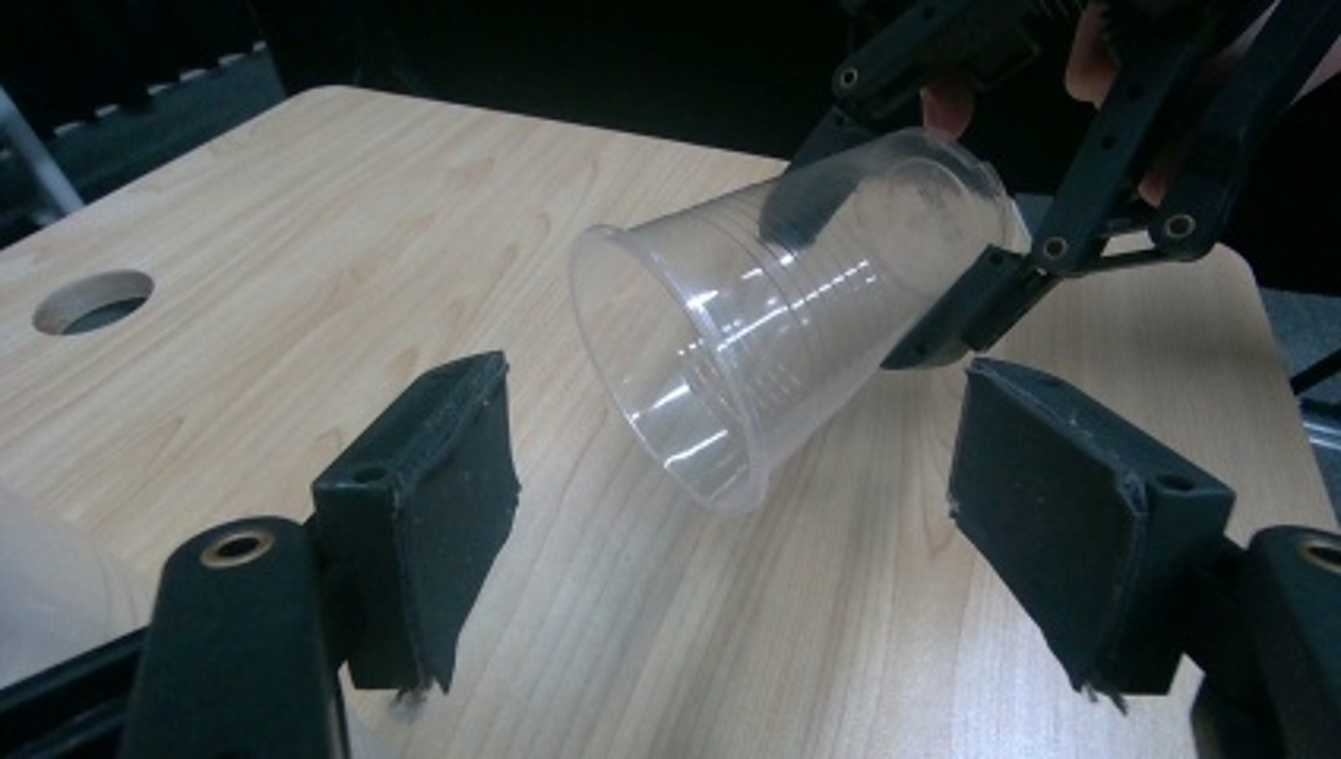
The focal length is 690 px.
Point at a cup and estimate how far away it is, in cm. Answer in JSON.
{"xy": [751, 298], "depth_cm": 13.0}
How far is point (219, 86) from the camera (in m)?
2.00
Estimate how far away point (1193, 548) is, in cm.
6.8
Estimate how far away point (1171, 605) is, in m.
0.07
